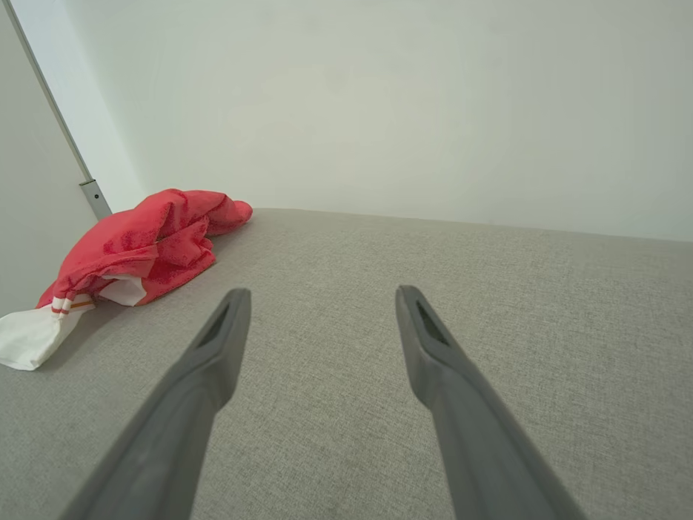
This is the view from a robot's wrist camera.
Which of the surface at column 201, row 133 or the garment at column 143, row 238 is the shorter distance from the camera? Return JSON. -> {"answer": "garment at column 143, row 238"}
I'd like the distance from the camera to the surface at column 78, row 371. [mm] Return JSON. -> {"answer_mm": 297}
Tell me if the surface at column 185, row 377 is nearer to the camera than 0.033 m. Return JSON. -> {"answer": false}
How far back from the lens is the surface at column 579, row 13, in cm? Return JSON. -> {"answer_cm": 42.8}
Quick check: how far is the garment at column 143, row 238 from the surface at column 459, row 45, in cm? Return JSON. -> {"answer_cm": 46.8}
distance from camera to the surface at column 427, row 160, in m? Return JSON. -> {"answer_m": 0.598}
